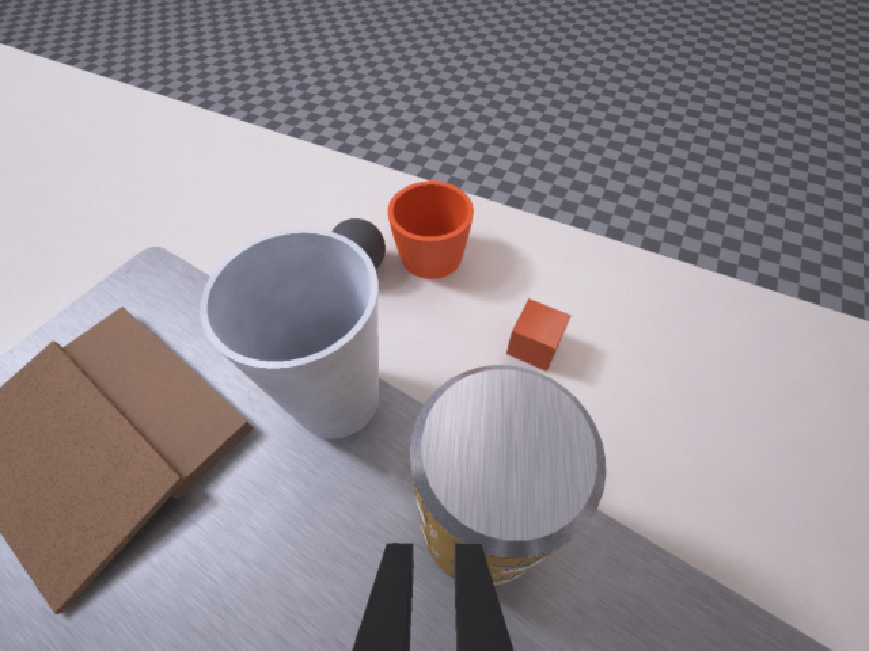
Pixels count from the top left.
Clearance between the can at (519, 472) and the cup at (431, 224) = 14 cm
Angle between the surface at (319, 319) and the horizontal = 84°
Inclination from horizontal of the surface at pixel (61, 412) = 10°
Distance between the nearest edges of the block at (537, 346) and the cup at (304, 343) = 9 cm
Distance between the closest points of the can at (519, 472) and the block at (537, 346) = 7 cm
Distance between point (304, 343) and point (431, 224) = 15 cm
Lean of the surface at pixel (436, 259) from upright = 8°
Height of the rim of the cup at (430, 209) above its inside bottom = 4 cm
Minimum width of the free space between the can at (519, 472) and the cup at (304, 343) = 4 cm
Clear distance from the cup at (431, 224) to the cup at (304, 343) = 8 cm
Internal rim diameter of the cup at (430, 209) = 5 cm
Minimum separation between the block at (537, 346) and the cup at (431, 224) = 6 cm
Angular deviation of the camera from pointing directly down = 34°
